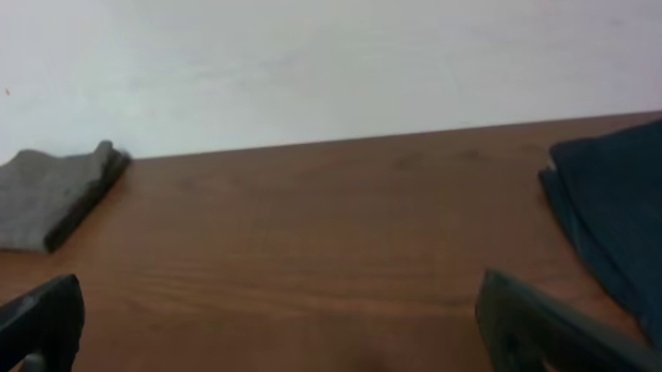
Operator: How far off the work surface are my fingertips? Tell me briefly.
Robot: The drop is 22.9 cm.
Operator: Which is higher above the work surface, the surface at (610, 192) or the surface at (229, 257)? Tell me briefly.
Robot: It's the surface at (610, 192).
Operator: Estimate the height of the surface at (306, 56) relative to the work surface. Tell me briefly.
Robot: It's 14.5 cm up.
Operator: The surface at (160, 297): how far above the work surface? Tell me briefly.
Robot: Its height is 0.0 cm.
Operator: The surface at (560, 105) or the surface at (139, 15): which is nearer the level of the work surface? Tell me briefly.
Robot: It's the surface at (560, 105).
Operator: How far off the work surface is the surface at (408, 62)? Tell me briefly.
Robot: Its height is 11.5 cm.
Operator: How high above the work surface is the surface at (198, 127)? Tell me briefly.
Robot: It's 5.2 cm up.
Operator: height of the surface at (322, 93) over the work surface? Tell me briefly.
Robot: Its height is 8.5 cm.
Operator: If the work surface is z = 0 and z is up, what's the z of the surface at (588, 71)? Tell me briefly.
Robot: It's 6.9 cm up.
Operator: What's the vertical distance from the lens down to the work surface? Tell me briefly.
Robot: It's 30.4 cm up.
